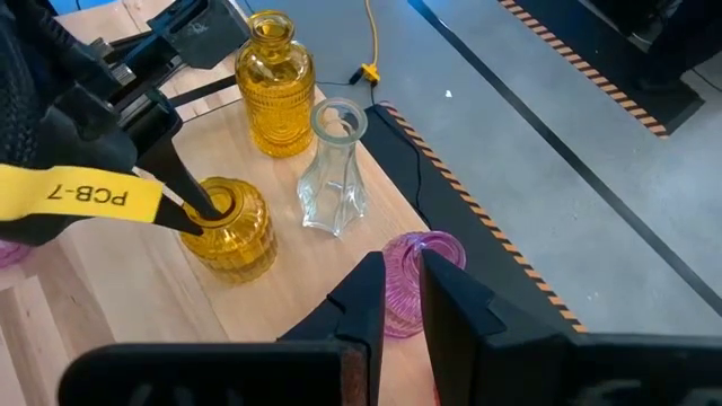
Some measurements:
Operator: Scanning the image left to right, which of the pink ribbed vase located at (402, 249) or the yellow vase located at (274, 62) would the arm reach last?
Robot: The pink ribbed vase.
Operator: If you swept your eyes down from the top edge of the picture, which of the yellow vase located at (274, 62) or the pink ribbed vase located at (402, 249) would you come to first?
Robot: The yellow vase.
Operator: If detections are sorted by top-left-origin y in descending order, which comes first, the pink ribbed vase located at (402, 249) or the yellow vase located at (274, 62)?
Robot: The pink ribbed vase.
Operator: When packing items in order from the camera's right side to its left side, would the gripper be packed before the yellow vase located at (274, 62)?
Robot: Yes.
